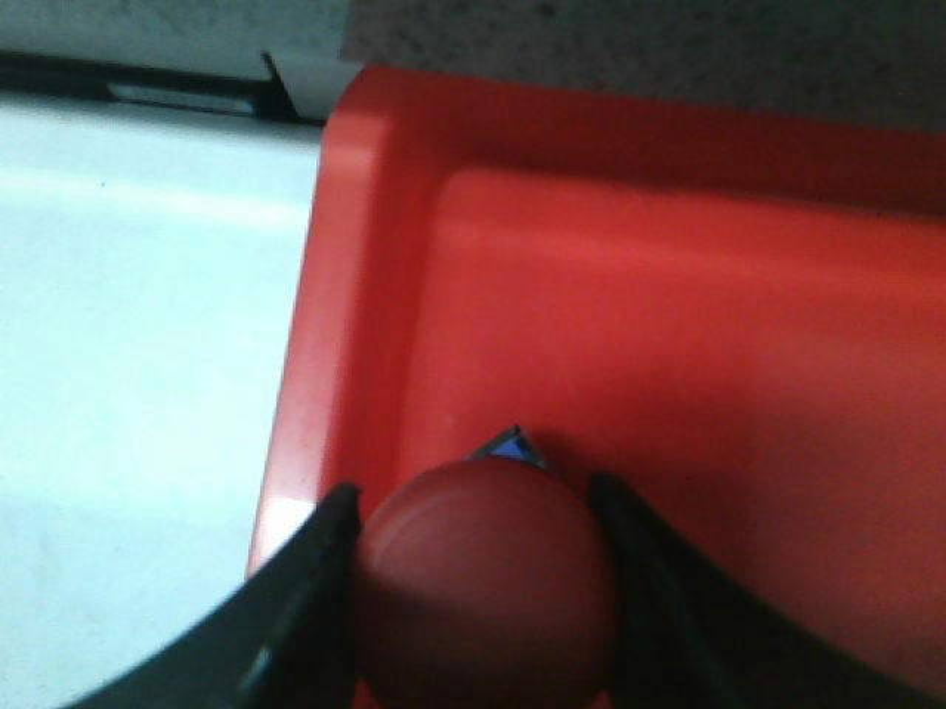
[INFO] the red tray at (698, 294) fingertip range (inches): 4.0
